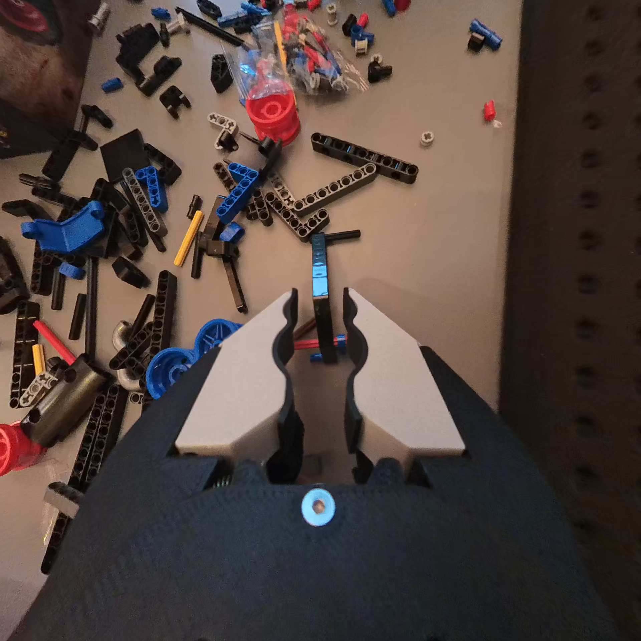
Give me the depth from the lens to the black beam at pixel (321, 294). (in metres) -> about 0.133 m
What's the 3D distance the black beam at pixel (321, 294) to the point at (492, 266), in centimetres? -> about 10.1 cm
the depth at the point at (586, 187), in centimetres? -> about 13.3 cm
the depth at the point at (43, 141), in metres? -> about 0.199 m
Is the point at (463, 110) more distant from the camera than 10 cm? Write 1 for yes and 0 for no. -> 1
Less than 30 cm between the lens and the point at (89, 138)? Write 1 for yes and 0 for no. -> 1
